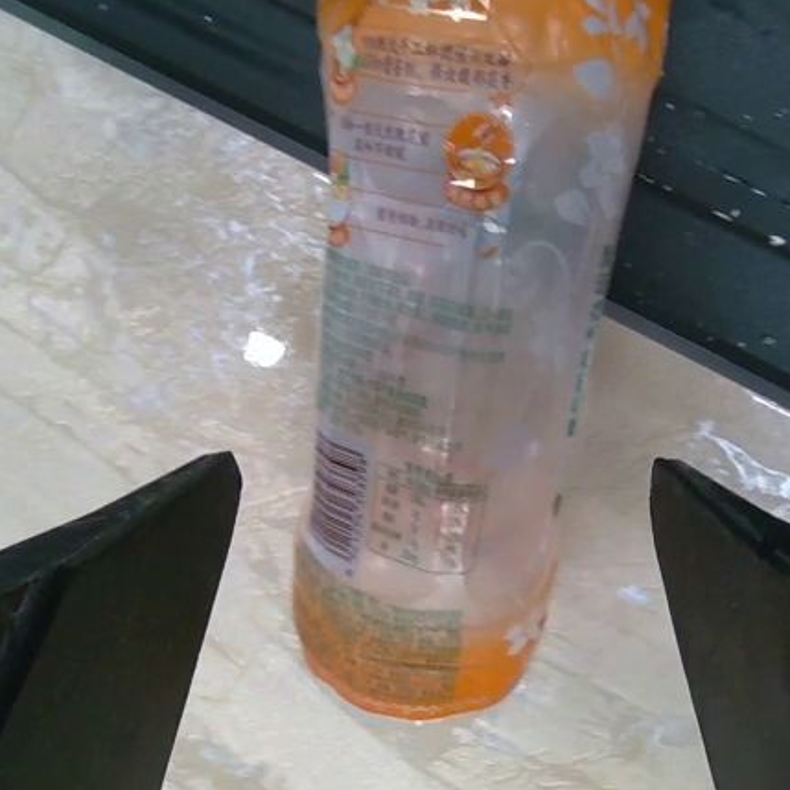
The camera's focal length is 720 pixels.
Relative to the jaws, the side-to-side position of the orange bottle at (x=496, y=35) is 1.1 centimeters to the right.
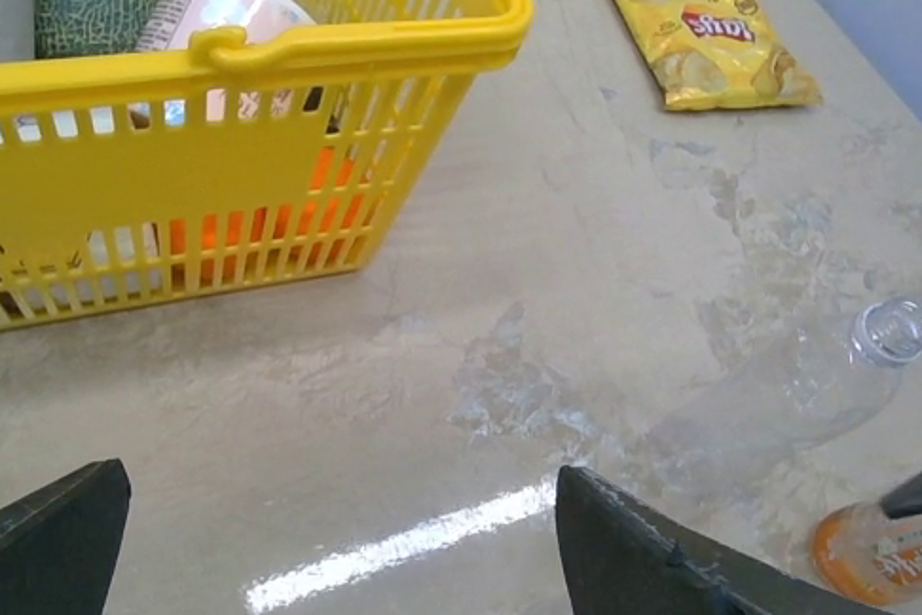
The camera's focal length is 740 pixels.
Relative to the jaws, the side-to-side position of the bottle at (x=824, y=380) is 25.4 centimeters to the right.
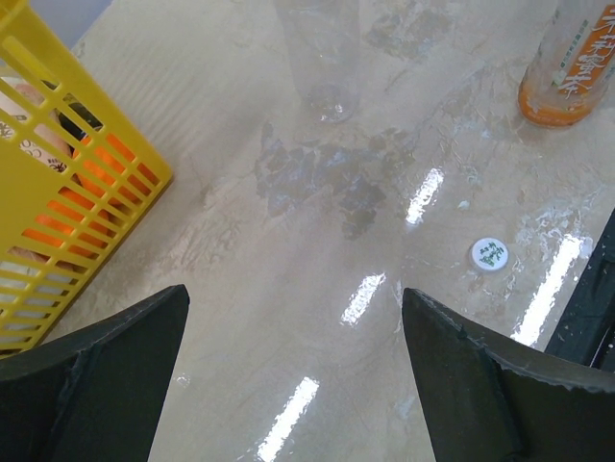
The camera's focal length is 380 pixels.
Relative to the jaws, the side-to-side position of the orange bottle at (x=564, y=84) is 20.7 centimeters to the right.
